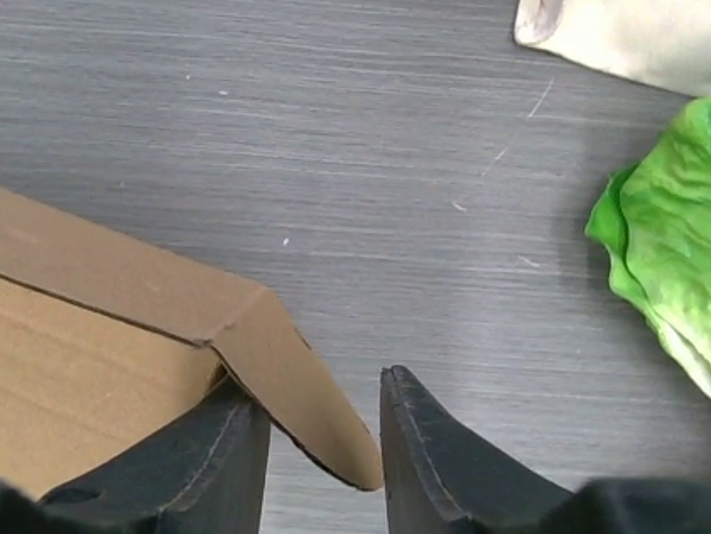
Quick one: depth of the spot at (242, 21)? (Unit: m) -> Around 0.376m
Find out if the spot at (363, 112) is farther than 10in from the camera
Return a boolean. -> True
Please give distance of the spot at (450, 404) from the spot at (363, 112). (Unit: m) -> Around 0.165m
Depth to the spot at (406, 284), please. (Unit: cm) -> Around 35.2cm
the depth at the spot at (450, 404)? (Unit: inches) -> Around 13.4in
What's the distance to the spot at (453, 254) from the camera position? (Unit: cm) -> Around 35.7cm
